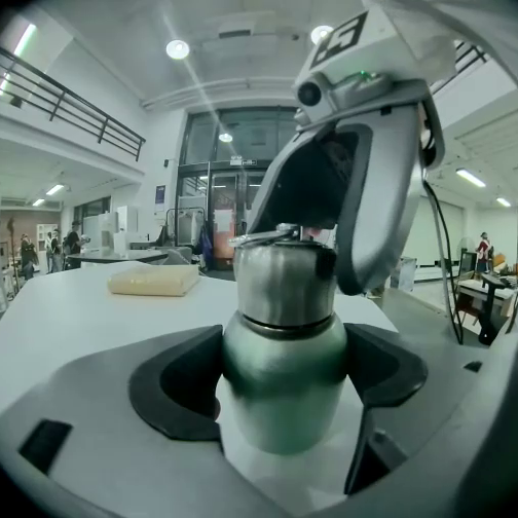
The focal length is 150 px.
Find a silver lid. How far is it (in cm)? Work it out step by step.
Position in the image: (286, 283)
Endpoints: (285, 239), (285, 326)
Size in the image = 326 - 239 = 87 px
True size: about 4.0 cm
Distance = focal length * true size / size in the image = 150 * 4.0 / 87 = 6.9 cm
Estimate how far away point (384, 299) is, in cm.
252.3
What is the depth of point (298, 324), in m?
0.069
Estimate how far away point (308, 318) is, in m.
0.070
